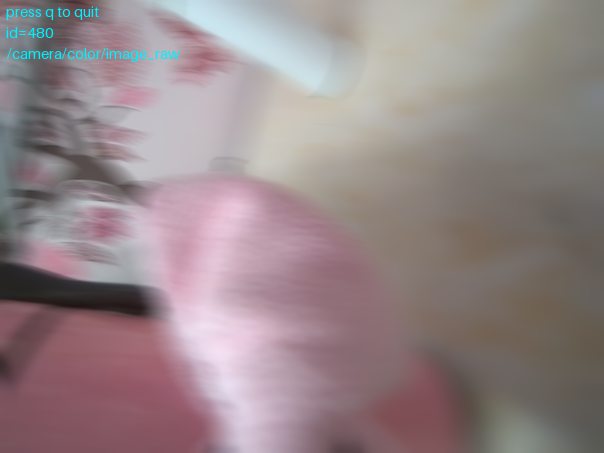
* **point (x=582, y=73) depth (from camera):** 13.4 centimeters.
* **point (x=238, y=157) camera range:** 68.6 centimeters.
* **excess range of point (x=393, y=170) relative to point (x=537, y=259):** 8.8 centimeters.
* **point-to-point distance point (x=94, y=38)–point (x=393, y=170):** 69.2 centimeters.
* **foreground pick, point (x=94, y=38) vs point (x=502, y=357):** Point (x=502, y=357).
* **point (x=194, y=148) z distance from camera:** 63.4 centimeters.
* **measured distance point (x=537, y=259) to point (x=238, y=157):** 65.4 centimeters.
